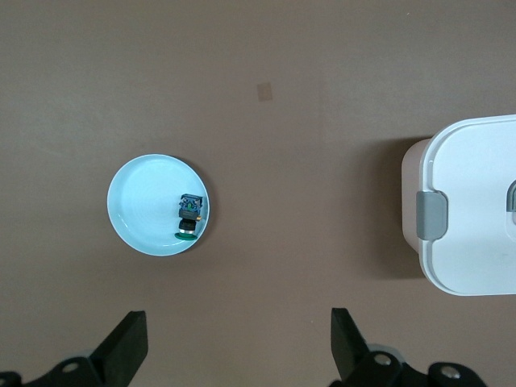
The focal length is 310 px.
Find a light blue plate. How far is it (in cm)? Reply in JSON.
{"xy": [147, 187], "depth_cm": 56.4}
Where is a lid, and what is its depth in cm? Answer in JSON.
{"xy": [466, 215], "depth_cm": 39.9}
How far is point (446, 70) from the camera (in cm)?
51.8
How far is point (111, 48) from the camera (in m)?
0.535
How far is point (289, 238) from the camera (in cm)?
57.2
